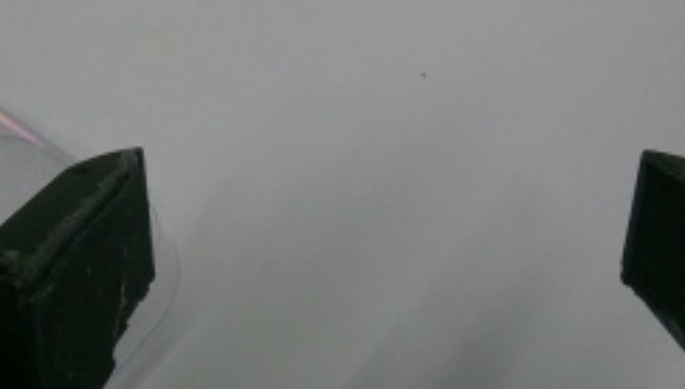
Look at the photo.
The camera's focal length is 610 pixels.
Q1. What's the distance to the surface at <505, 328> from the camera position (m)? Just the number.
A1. 0.16

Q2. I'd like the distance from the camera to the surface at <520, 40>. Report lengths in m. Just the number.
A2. 0.22

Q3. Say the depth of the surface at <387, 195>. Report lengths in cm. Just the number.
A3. 19

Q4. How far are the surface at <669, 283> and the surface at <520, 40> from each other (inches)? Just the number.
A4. 6

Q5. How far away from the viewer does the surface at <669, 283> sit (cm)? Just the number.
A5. 9

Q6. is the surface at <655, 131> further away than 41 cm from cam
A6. No

